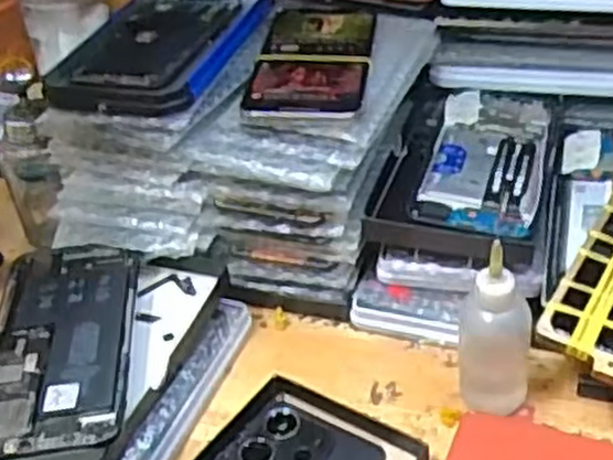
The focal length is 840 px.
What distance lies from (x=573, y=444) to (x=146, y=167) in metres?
0.281

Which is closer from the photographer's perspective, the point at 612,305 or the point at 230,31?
the point at 612,305

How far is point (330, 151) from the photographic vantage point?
46.3 cm

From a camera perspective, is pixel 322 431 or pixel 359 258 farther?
pixel 359 258

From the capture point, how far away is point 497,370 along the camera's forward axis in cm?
43.2

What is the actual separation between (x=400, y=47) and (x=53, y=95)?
215mm

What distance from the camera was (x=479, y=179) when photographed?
51.0 cm

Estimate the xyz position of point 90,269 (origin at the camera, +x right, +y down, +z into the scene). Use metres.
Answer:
(-0.125, 0.023, 0.488)

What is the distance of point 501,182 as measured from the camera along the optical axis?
19.95 inches

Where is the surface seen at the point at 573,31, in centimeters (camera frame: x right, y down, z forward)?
(18.0, -13.4, 56.2)

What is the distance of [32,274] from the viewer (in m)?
0.488

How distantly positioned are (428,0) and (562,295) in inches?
9.11

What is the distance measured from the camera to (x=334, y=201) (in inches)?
18.80

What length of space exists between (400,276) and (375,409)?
0.083 m

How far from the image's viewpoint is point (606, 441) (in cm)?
42.8

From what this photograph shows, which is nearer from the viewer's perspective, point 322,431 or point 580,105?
point 322,431

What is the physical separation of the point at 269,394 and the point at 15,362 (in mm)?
134

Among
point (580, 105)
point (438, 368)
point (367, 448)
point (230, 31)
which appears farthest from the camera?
point (580, 105)

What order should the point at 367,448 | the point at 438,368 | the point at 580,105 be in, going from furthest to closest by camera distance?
the point at 580,105 → the point at 438,368 → the point at 367,448

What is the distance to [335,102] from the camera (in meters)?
0.469

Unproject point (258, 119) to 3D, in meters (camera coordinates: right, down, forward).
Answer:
(-0.027, -0.062, 0.471)

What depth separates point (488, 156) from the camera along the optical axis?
1.731ft

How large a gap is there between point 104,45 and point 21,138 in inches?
3.25
